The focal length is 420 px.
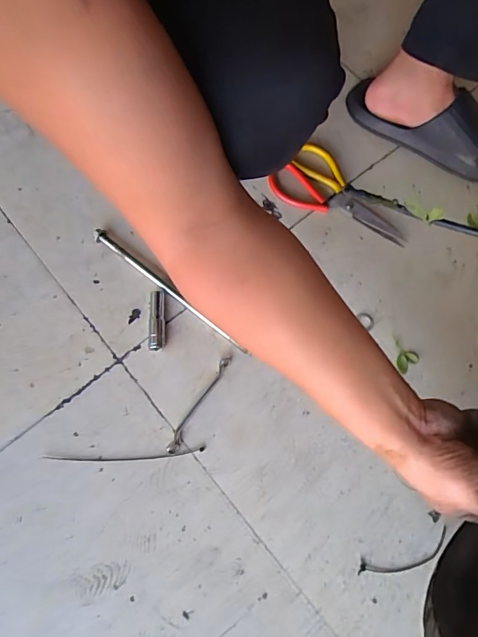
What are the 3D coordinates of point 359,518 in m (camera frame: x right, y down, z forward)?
(0.146, 0.242, 0.512)

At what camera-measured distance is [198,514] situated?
50.4 centimetres

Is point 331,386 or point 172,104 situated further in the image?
point 331,386

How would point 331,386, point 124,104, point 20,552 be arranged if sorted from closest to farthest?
point 124,104 → point 331,386 → point 20,552

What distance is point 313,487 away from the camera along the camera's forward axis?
520mm

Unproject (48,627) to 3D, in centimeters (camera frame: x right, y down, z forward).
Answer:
(-20.7, 33.6, 46.1)

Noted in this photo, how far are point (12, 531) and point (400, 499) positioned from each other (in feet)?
1.515

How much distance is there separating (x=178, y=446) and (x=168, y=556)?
0.400 feet

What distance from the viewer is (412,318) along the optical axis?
592 mm

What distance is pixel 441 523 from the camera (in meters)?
0.513

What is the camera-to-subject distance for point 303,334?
323 millimetres

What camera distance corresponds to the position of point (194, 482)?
20.28 inches

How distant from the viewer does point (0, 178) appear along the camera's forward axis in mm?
630

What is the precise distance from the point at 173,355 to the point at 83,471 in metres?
0.178

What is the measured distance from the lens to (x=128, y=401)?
54.1 centimetres

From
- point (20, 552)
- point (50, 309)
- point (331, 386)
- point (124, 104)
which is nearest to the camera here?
point (124, 104)

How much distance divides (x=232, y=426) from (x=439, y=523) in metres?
0.275

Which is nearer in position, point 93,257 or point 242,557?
point 242,557

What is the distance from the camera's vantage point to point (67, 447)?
521 millimetres

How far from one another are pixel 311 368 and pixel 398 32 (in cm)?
84.8

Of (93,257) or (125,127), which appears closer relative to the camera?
(125,127)

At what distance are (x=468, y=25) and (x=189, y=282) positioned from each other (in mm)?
538

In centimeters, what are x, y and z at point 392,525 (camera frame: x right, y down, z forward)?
(18.5, 25.0, 51.0)
